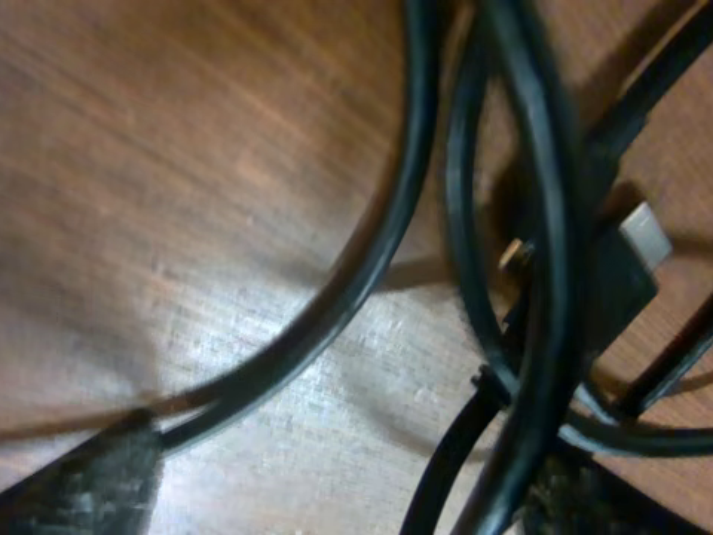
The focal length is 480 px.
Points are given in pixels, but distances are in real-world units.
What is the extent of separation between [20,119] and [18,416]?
0.061 m

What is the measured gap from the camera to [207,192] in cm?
8.1

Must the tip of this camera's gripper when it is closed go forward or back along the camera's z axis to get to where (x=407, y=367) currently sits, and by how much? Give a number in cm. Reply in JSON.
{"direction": "forward", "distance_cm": 2.2}

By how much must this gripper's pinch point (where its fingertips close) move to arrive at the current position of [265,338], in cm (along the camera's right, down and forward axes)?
(-1.5, -1.9, 0.5)

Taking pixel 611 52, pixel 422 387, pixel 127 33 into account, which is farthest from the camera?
pixel 422 387

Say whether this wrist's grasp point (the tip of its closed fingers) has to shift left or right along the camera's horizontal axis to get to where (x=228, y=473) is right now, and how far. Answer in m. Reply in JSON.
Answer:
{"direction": "left", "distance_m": 0.029}

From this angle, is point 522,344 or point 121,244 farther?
point 522,344

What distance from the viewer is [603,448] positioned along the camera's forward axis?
0.473ft

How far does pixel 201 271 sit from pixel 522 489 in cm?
7.2

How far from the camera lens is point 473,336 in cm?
11.7

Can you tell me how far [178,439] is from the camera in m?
0.109

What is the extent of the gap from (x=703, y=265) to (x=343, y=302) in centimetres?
9.6

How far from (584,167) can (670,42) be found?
26 mm

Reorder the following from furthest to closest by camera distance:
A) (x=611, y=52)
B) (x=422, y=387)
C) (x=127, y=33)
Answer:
(x=422, y=387)
(x=611, y=52)
(x=127, y=33)

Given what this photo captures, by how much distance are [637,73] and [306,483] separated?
12.3 cm

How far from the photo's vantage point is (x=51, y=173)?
0.072 meters

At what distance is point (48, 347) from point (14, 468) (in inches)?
1.42

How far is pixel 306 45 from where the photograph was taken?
7.3 cm

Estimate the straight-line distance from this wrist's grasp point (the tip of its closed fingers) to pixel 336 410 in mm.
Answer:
24

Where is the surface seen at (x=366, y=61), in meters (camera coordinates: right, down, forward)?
(0.001, -0.033, 0.076)

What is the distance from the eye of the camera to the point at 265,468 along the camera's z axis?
12.4cm

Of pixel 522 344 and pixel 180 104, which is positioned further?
pixel 522 344

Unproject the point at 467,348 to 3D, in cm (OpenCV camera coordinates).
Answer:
(2.7, 2.0, 11.9)

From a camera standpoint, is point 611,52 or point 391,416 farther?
point 391,416

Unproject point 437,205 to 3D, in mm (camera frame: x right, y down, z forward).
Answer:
(16, -12, 95)

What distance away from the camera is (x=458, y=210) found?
9.3cm

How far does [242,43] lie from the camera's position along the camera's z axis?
7.0 centimetres
